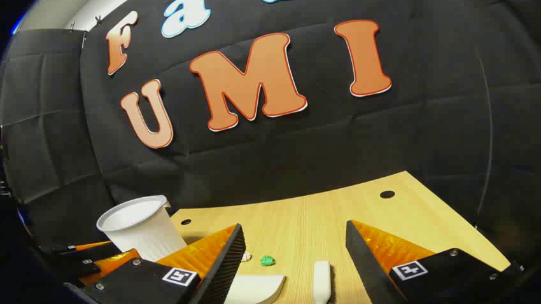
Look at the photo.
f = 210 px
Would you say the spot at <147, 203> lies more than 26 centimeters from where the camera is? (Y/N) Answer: Y
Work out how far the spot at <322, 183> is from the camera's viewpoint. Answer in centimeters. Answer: I'd say 82.2 centimeters.
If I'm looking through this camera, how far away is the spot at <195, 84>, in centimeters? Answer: Roughly 70.2 centimeters.
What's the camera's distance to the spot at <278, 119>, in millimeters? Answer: Looks like 741 millimeters.
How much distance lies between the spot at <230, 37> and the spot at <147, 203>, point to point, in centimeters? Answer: Approximately 72.0 centimeters.
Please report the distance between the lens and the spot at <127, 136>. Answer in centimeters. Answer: Around 79.0 centimeters.
